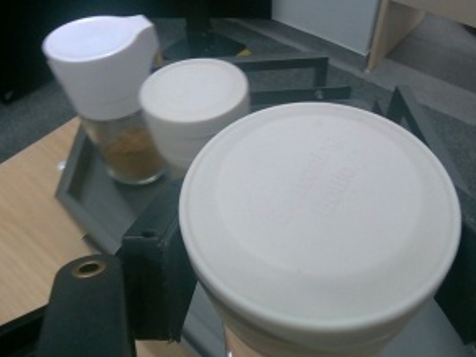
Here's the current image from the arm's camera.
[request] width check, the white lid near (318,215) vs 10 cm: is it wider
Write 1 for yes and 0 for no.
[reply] 0
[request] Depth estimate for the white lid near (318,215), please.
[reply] 72 mm
